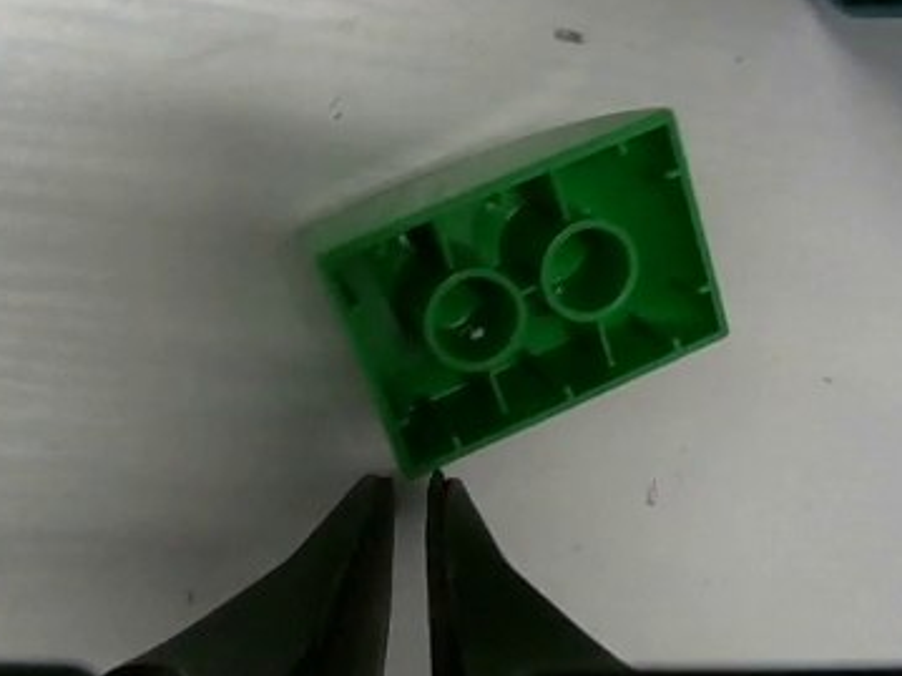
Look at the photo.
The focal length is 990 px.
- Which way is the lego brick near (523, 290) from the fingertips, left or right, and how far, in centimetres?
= 1.6 to the right
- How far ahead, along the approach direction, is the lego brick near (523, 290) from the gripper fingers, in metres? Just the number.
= 0.007
